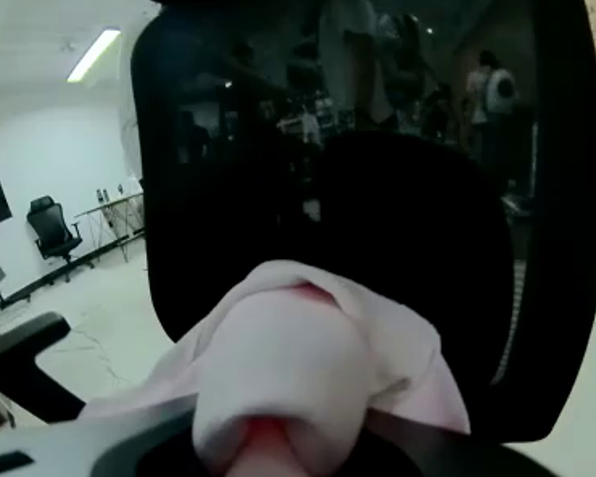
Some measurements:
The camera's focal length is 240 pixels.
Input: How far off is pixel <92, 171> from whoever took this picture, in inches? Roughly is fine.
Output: 120
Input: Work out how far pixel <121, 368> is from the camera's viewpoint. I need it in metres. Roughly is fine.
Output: 0.91
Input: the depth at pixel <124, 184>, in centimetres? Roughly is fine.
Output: 318
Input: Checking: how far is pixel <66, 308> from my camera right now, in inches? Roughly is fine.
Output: 62
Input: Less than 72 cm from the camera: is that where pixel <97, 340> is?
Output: no
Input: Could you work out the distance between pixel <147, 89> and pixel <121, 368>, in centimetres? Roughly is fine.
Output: 125
